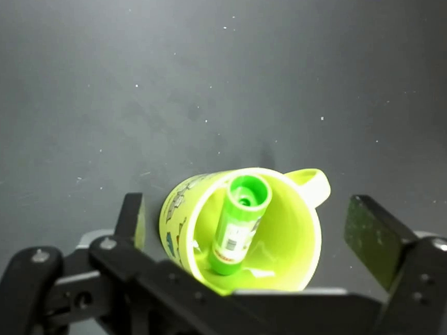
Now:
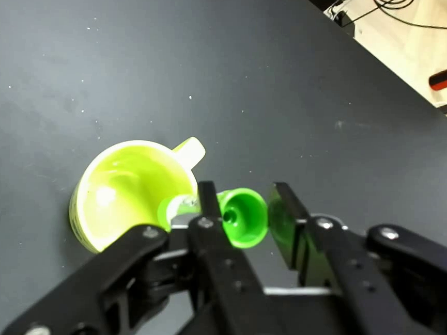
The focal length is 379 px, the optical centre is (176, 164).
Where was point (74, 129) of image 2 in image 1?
[194, 140]
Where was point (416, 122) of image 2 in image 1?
out of view
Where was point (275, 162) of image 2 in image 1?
[403, 204]
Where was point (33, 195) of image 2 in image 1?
[145, 206]
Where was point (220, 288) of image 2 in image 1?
on the gripper
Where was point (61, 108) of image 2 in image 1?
[185, 115]
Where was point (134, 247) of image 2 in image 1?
on the gripper
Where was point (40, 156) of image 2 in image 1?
[157, 165]
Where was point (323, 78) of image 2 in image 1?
out of view
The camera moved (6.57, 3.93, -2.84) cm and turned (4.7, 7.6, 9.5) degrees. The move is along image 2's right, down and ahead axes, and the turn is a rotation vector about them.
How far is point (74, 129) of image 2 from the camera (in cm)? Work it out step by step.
Match in image 1: (194, 140)
Lens distortion: small
Without the rotation = (194, 140) rotated by (-4.7, -7.6, -9.5) degrees = (142, 173)
Disparity in x = 142 - 74 = 68 px
Pixels from centre = 142 - 176 = -34 px
Depth = (focal length · move right - pixels from centre · move ahead) / disparity = (379 · 6.57 - (-34) · (-2.84)) / 68 = (2490.03 - 96.56) / 68 = 2393.47 / 68 = 35.2 cm
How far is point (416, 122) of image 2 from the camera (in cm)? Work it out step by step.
Match in image 1: out of view, so can't triangulate
Depth by eye ≈ 50.0 cm
